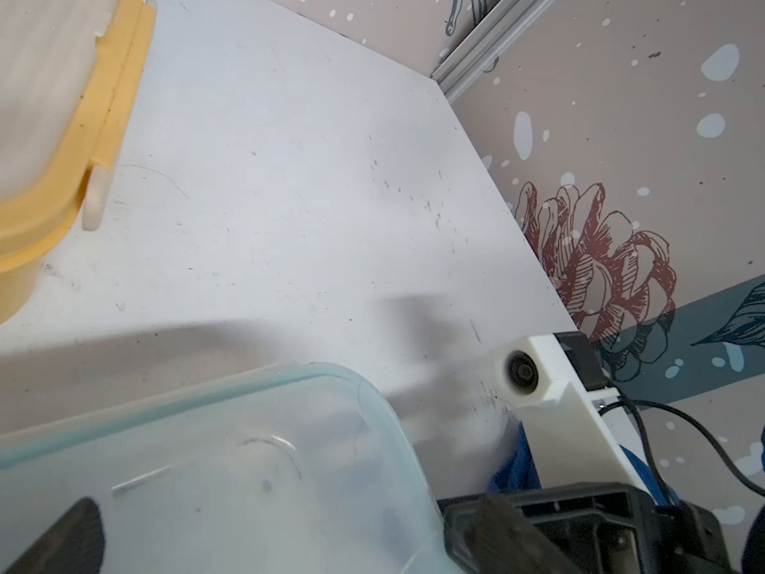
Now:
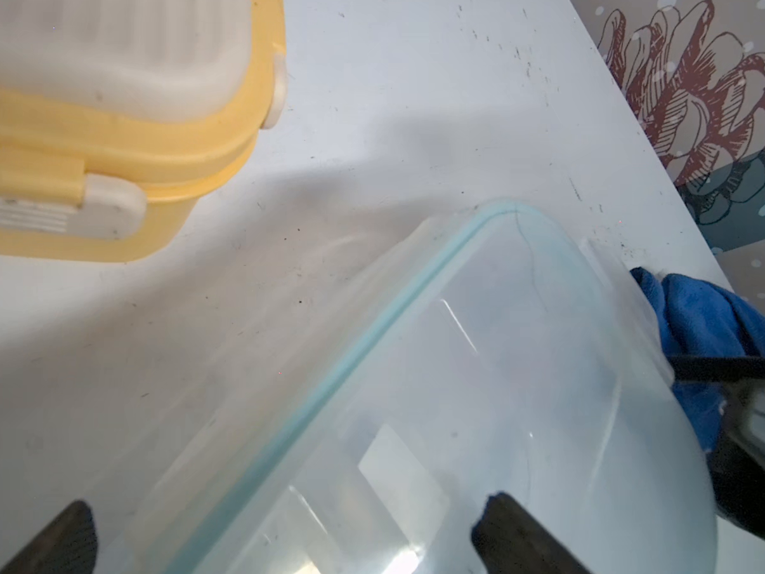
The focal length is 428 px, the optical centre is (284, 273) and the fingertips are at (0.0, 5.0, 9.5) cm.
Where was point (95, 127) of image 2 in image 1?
out of view
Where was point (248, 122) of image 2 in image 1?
[31, 218]
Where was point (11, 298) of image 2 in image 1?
out of view
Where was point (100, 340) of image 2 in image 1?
out of view
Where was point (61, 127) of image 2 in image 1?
out of view
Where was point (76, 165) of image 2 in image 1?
out of view
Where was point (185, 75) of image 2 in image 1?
out of view
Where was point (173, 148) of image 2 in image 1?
out of view
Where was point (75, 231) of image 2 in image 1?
out of view
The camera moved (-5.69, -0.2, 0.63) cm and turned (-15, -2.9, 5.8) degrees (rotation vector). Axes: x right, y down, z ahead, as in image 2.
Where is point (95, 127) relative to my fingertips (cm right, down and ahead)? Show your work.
In image 1: out of view, so can't triangulate
Depth by eye ≈ 8.6 cm
Right of the camera ≈ -3.8 cm
Down from the camera ≈ -2.7 cm
Offset = (right, down, depth) - fingertips = (-3.8, -2.7, 8.6) - (0.0, 5.0, 9.5) = (-3.8, -7.7, -0.9) cm
Is that point where the fingertips would close? no
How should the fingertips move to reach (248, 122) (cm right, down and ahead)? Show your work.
In image 1: (31, 218)
Lens distortion: small
With the camera's turn undone = (31, 218) rotated by (15, 2.9, -5.8) degrees = (35, 128)
Disparity in x = 35 - 248 = -213 px
Pixels from centre = 35 - 284 = -249 px
Depth = (focal length × move right - pixels from centre × move ahead) / disparity = (428 × (-5.69) - (-249) × 0.63) / (-213) = (-2435.32 - (-156.87)) / (-213) = -2278.45 / (-213) = 10.7 cm
Right of the camera ≈ -0.9 cm
Down from the camera ≈ -3.5 cm
Offset = (right, down, depth) - fingertips = (-0.9, -3.5, 10.7) - (0.0, 5.0, 9.5) = (-0.9, -8.5, 1.2) cm
Is that point where the fingertips would close? no
